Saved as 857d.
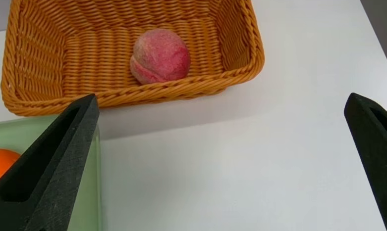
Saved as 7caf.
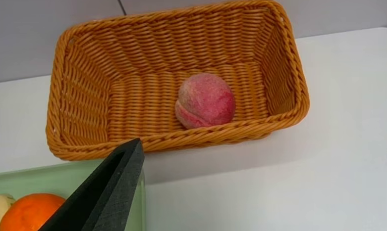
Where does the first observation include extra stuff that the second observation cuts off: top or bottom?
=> bottom
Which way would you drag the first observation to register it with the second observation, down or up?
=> down
